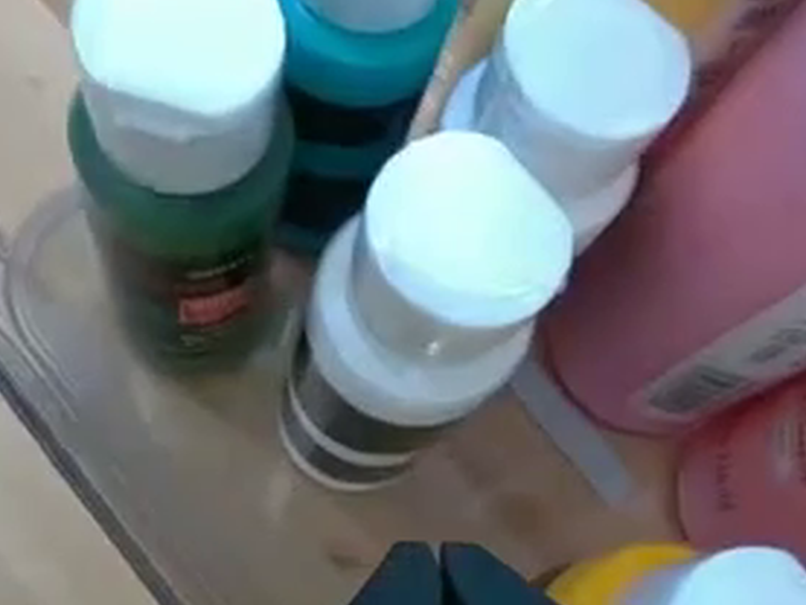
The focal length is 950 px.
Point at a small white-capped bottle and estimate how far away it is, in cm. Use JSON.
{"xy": [440, 271], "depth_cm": 11.6}
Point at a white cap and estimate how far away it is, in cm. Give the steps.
Position in the image: (176, 18)
Edges: (80, 65), (280, 65)
Apparent size = 280 - 80 = 200 px
Real size ≈ 2.5 cm
Distance from the camera = focal length * real size / apparent size = 950 * 2.5 / 200 = 11.9 cm
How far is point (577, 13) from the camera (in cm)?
12.9
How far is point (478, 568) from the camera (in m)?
0.094
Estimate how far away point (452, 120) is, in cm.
14.8
